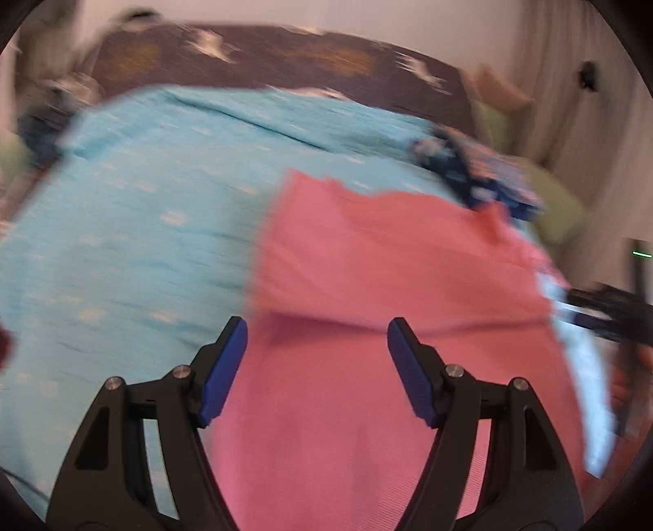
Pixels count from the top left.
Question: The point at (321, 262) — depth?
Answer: The depth is 215 millimeters.

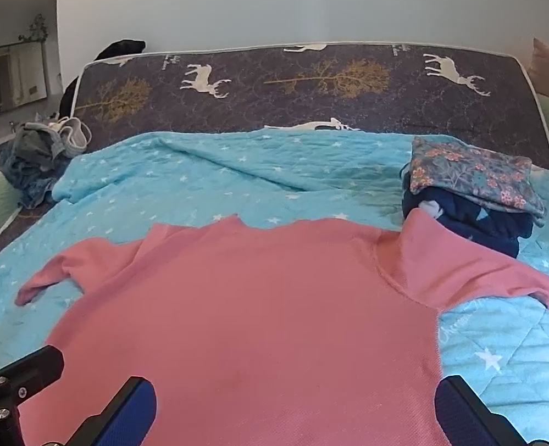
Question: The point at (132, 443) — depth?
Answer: The depth is 80 millimeters.

